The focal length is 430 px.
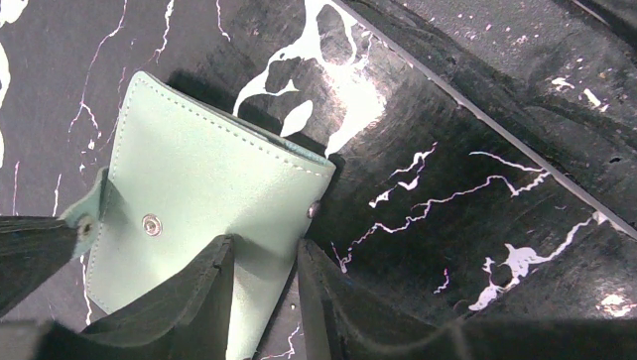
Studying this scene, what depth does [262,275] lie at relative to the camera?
14.8 centimetres

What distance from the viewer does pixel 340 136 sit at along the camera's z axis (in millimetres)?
138

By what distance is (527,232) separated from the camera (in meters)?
0.126

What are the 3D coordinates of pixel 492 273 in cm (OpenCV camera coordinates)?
(5.1, 2.8, 13.2)

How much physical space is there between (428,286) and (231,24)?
0.349 ft

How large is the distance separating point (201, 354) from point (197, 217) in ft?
0.239

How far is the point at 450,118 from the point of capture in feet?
0.412

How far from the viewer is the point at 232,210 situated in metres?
0.142

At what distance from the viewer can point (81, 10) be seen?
6.31 inches

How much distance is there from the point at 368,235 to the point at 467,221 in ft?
0.100

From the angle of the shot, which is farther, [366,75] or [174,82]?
[174,82]

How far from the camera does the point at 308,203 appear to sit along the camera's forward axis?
0.138m

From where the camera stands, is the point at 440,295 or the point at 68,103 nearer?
the point at 440,295

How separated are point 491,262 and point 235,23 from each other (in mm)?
109

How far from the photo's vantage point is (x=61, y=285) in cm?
20.9

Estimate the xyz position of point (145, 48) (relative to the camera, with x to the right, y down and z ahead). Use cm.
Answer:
(-6.4, -4.9, 15.4)

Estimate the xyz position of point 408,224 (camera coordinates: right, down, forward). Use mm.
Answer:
(28, 14, 137)

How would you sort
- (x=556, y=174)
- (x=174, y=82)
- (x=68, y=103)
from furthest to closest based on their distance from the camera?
(x=68, y=103) > (x=174, y=82) > (x=556, y=174)

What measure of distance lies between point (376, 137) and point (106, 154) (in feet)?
0.376

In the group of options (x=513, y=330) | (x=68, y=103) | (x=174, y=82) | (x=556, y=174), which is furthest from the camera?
(x=68, y=103)

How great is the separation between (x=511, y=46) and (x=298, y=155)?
69mm

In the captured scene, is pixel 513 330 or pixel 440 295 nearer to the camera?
pixel 513 330

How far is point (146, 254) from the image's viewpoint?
15.9 cm
